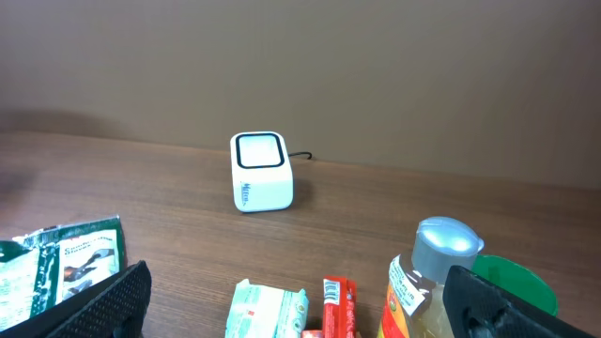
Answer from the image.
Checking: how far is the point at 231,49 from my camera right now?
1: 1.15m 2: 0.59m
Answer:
2
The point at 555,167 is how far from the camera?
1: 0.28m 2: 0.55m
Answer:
2
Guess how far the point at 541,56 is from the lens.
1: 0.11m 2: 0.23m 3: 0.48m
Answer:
3
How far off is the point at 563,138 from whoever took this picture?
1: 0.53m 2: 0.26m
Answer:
1
